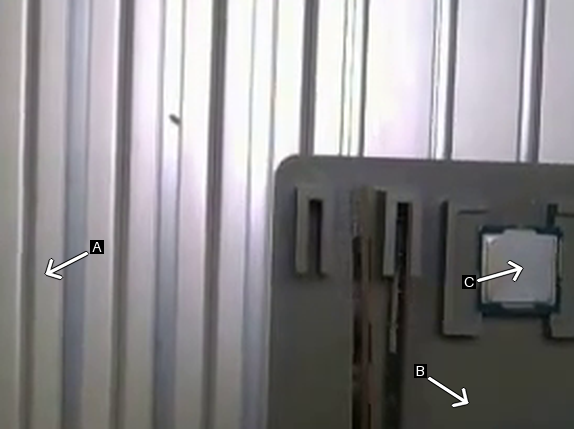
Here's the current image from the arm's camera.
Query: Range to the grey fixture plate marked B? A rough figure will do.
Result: Approx. 0.36 m
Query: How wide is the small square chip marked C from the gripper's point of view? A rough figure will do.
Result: Approx. 0.03 m
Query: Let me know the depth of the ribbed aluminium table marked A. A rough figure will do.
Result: Approx. 0.36 m
